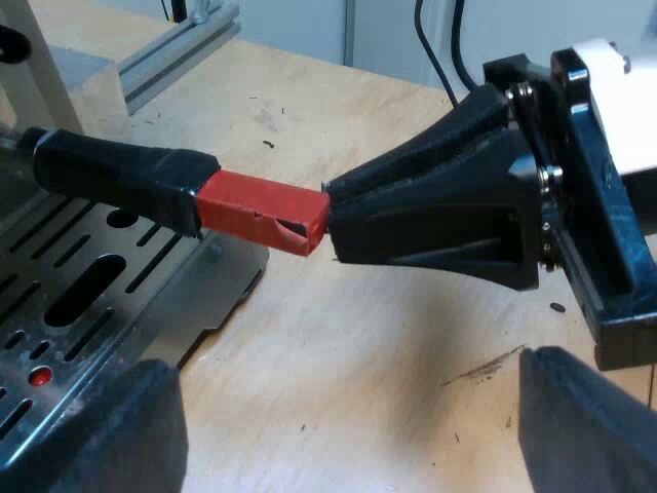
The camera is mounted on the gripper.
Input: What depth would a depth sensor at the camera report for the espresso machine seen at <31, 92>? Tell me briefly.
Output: I'd say 0.362 metres.
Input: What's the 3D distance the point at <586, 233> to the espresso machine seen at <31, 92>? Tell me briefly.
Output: I'd say 0.318 metres.
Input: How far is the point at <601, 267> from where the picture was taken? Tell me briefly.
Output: Roughly 0.179 metres from the viewpoint.
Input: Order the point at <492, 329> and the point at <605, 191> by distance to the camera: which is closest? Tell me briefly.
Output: The point at <605, 191> is the nearer one.
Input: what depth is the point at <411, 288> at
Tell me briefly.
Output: That's 0.423 metres.
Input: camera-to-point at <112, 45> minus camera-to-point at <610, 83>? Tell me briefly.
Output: The point at <112, 45> is farther by 0.466 metres.
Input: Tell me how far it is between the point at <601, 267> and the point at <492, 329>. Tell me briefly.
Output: Around 0.226 metres, point to point.
